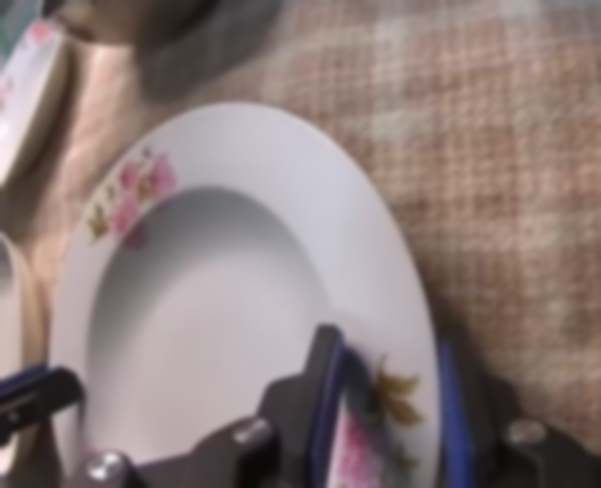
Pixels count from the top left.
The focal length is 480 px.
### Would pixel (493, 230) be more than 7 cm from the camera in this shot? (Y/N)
Y

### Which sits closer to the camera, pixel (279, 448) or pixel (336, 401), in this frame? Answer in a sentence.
Pixel (279, 448) sits closer.

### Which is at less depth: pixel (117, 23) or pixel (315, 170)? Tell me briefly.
Pixel (315, 170), by the look of it.

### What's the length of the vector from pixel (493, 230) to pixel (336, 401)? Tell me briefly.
Just about 7.0 cm.

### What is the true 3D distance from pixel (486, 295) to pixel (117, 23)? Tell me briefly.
approx 20.7 cm

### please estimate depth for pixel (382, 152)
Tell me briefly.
16.0 cm from the camera.

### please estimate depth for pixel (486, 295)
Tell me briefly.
About 13.2 cm.

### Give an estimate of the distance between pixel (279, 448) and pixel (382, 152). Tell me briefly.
Around 10.8 cm, point to point.

